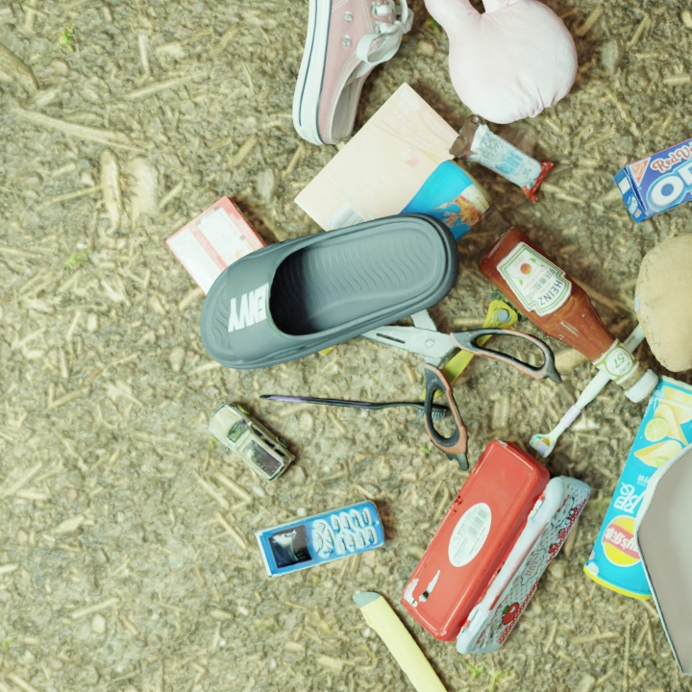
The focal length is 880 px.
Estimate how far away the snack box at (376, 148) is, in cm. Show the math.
Edge pixels: (434, 110), (322, 229)
True size across the line of sight ≈ 15.8 cm
Apparent size = √((434 - 322)² + (229 - 110)²) = 163 px
Distance from the camera = focal length · true size / apparent size = 880 · 15.8 / 163 = 85.3 cm
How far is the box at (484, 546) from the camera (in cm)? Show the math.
Edge pixels: (539, 460), (437, 639)
True size across the line of sight ≈ 20.7 cm
Apparent size = √((539 - 437)² + (639 - 460)²) = 206 px
Distance from the camera = focal length · true size / apparent size = 880 · 20.7 / 206 = 88.4 cm
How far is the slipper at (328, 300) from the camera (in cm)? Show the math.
Edge pixels: (199, 325), (459, 254)
True size across the line of sight ≈ 23.7 cm
Apparent size = √((459 - 199)² + (325 - 254)²) = 270 px
Distance from the camera = focal length · true size / apparent size = 880 · 23.7 / 270 = 77.2 cm
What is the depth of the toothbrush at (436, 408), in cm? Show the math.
Edge pixels: (261, 395), (446, 415)
True size across the line of sight ≈ 18.6 cm
Apparent size = √((446 - 261)² + (415 - 395)²) = 186 px
Distance from the camera = focal length · true size / apparent size = 880 · 18.6 / 186 = 88.0 cm
